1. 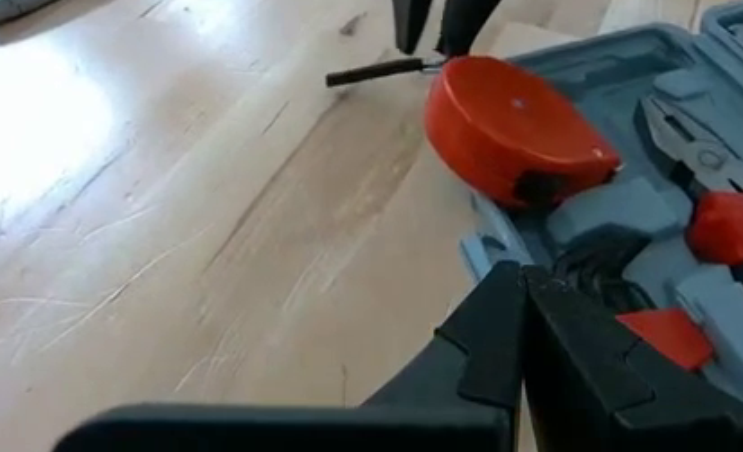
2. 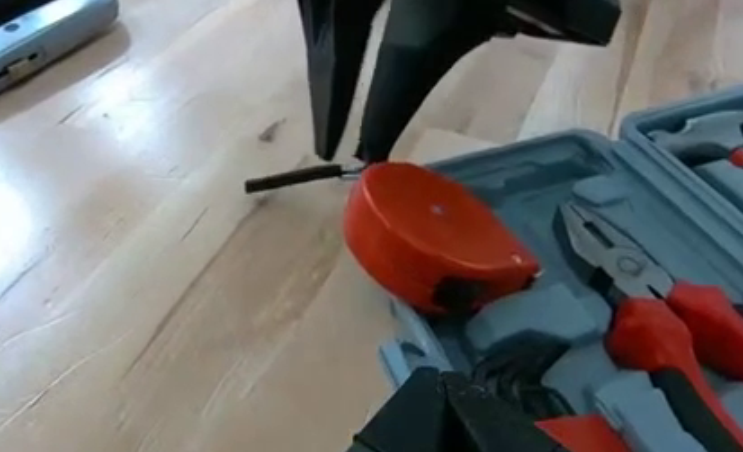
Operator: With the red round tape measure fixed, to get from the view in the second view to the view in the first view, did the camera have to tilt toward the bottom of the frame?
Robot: yes
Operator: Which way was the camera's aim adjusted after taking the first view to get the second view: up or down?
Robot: up
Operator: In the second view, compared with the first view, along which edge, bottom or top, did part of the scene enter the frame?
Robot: top
